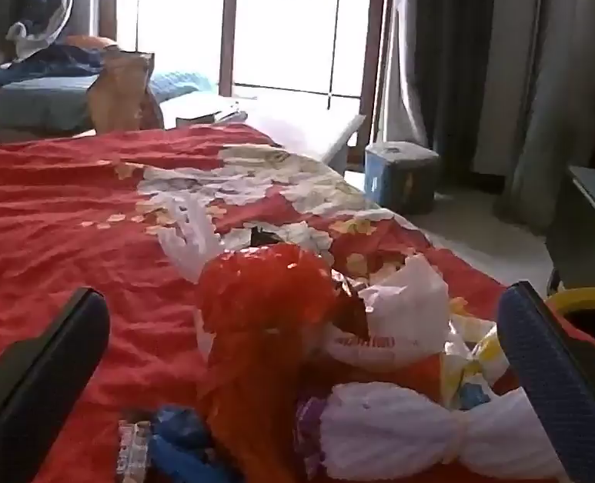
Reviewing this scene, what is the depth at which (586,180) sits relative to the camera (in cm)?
118.8

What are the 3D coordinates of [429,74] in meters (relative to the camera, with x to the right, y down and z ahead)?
(0.580, -0.714, 1.911)

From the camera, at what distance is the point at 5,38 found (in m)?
2.264

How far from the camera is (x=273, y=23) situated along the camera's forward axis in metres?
2.374

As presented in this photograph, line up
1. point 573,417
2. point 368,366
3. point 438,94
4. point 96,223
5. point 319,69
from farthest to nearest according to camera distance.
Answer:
point 319,69, point 438,94, point 96,223, point 368,366, point 573,417

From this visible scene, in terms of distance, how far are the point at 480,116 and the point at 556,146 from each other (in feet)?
1.488

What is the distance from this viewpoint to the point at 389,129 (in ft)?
7.055

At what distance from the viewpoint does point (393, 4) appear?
192.3cm

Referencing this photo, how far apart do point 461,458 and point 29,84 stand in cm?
206.2

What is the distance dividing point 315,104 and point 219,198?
6.835ft

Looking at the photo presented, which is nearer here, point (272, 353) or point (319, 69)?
point (272, 353)

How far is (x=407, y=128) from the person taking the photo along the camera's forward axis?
2.093 m

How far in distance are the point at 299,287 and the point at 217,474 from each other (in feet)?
0.351

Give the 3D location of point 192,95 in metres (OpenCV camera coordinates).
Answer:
(-0.422, -0.572, 1.788)

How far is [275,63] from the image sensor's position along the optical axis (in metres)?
2.471

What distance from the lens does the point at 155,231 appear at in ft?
1.489

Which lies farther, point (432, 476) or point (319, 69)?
point (319, 69)

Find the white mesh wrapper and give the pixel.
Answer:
(421,434)
